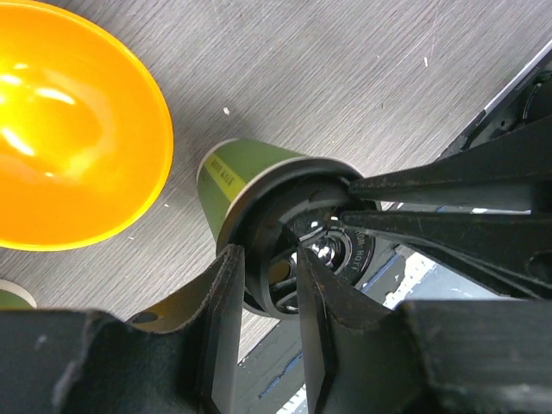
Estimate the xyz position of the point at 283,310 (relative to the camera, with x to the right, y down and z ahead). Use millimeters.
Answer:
(3, 47, 157)

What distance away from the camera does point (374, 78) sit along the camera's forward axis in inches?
11.02

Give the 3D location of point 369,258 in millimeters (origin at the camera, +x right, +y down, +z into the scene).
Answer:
(47, 25, 173)

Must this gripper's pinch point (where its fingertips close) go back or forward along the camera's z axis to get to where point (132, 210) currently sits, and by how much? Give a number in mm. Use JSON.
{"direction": "forward", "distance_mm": 31}

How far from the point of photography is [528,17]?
328 millimetres

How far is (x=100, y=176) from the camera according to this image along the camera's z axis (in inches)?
7.54

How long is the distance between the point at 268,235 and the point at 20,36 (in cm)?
13.8

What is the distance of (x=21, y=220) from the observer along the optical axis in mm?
168

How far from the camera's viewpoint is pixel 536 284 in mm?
95

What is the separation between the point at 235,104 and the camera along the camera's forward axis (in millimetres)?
240

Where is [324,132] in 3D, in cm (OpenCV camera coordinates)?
(4.0, -6.3, 28.0)

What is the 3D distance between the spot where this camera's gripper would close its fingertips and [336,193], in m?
0.039

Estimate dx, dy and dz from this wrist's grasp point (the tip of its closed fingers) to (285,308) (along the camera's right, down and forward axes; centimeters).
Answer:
(0.8, 2.8, 0.9)

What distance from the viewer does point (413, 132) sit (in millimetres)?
322

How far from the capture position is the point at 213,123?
0.238m

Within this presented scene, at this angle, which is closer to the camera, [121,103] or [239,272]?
[239,272]

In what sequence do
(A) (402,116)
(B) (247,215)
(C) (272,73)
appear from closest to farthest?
(B) (247,215) < (C) (272,73) < (A) (402,116)

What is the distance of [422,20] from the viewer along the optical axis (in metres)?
0.278

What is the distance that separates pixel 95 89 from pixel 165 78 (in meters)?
0.048

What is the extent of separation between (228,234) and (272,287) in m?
0.032

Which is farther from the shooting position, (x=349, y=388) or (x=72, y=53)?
(x=72, y=53)

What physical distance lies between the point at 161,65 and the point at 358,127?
165 millimetres

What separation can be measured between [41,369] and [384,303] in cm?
41.5

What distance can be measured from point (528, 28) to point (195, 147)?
350 mm

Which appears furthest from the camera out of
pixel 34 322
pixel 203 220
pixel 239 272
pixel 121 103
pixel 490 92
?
pixel 490 92

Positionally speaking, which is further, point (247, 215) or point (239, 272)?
point (247, 215)

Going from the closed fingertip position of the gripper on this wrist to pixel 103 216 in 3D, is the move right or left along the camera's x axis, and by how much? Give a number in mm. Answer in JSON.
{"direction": "left", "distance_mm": 90}
